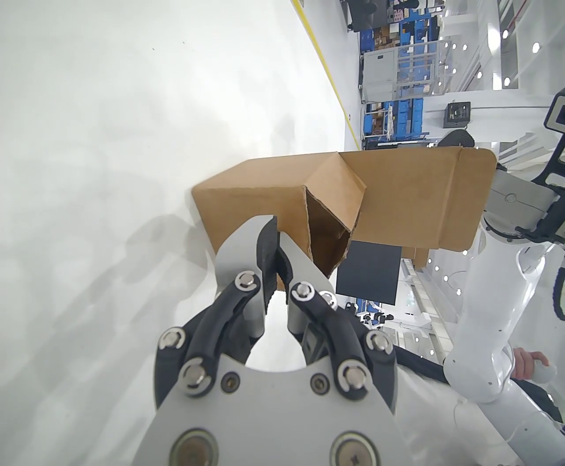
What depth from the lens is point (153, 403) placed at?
0.12 m

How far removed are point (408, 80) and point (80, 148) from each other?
6.60 metres

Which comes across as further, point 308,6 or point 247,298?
point 308,6

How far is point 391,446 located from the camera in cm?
4.5

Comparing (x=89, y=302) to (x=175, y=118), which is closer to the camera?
(x=89, y=302)

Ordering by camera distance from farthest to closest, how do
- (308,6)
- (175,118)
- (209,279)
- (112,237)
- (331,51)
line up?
1. (331,51)
2. (308,6)
3. (209,279)
4. (175,118)
5. (112,237)

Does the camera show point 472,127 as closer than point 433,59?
No

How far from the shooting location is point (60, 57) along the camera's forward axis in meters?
0.07

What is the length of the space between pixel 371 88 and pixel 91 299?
6.39 meters

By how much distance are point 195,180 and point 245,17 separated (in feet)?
0.52

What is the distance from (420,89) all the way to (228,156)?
6.77 metres

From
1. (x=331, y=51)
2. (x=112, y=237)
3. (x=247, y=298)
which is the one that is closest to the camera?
(x=247, y=298)

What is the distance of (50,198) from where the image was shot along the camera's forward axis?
0.08m

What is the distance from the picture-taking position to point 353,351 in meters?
0.06

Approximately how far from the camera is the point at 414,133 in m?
5.79

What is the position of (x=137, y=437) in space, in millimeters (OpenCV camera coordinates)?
(-81, 118, 112)

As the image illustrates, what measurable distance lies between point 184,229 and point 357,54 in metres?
6.09

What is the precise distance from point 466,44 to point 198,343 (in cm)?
783.0

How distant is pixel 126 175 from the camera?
0.344 feet

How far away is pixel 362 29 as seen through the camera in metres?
3.44

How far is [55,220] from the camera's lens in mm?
80

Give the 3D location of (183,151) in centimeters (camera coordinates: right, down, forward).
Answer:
(-6.0, -5.5, 13.4)

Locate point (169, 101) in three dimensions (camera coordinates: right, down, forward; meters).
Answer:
(-0.064, -0.080, 0.122)
